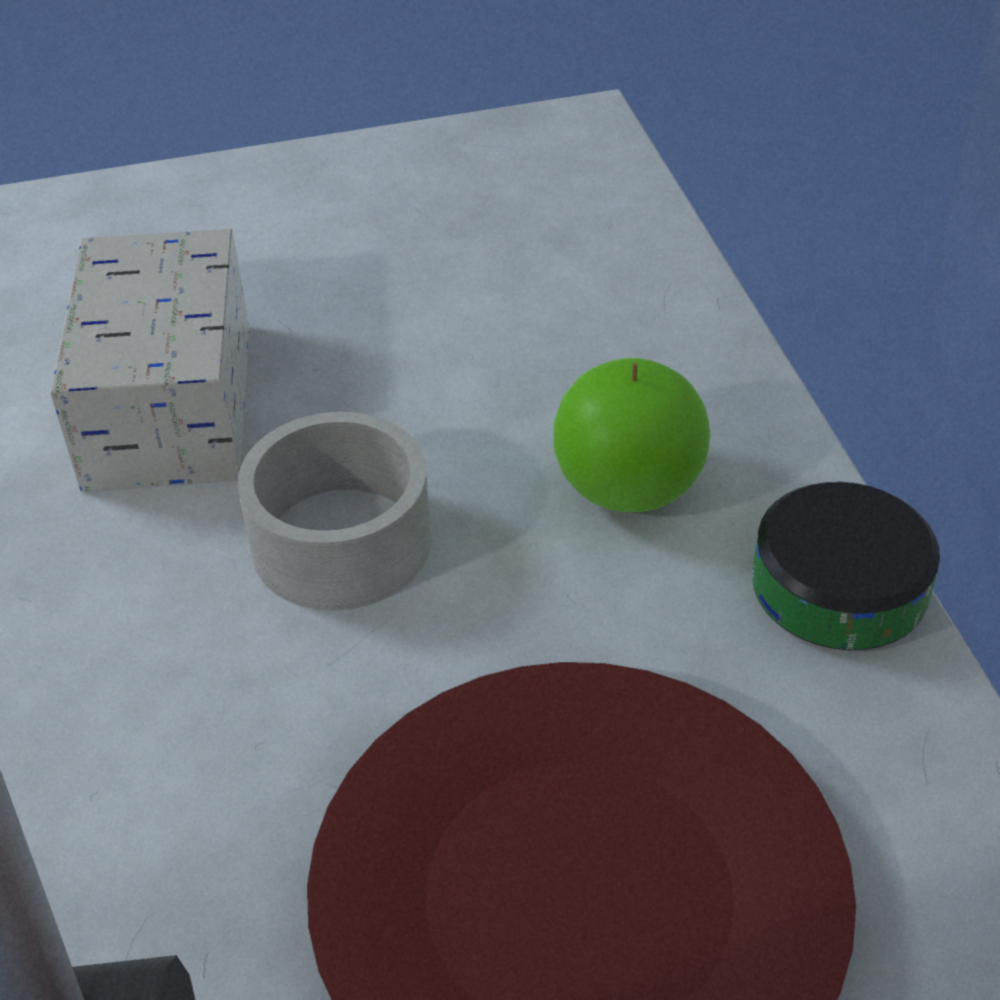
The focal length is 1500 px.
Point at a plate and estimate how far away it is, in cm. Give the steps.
Location: (579, 850)
Edge pixels: (319, 831), (839, 831)
Apparent size = 839 - 319 = 520 px
Real size: about 21.4 cm
Depth = focal length * real size / apparent size = 1500 * 21.4 / 520 = 61.7 cm
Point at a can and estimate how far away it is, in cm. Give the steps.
Location: (845, 565)
Edge pixels: (756, 543), (932, 587)
Apparent size = sqrt((932 - 756)^2 + (587 - 543)^2) = 181 px
Real size: about 8.2 cm
Depth = focal length * real size / apparent size = 1500 * 8.2 / 181 = 68.0 cm
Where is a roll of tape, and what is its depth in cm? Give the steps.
Location: (329, 467)
Edge pixels: (319, 414), (358, 607)
Apparent size = sqrt((358 - 319)^2 + (607 - 414)^2) = 197 px
Real size: about 10.2 cm
Depth = focal length * real size / apparent size = 1500 * 10.2 / 197 = 77.7 cm
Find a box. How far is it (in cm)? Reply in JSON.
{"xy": [154, 361], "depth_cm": 75.8}
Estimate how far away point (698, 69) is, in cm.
287.1
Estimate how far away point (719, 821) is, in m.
0.63
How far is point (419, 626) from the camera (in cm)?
72.2
